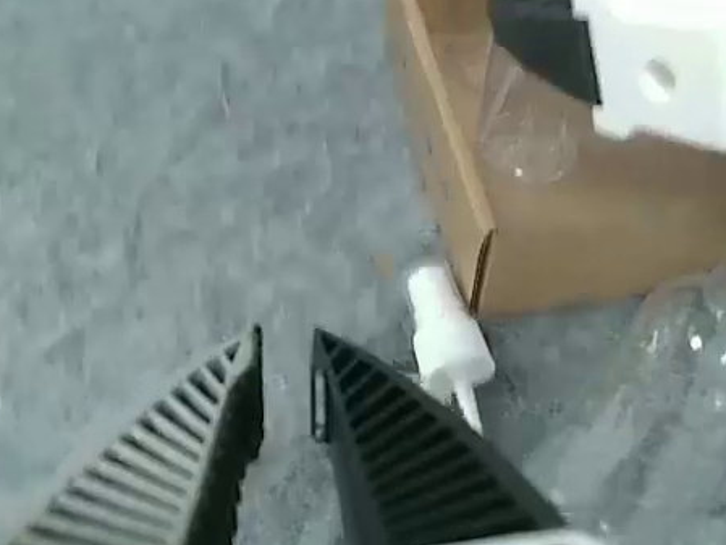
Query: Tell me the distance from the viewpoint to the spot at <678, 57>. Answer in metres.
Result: 0.170
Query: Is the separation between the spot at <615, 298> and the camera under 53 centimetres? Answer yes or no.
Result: yes
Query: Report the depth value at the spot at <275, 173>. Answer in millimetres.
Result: 322
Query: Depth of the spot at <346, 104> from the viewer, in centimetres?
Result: 34.7
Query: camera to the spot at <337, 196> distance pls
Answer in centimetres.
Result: 31.3
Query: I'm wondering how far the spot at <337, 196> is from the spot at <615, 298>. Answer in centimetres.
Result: 11.9
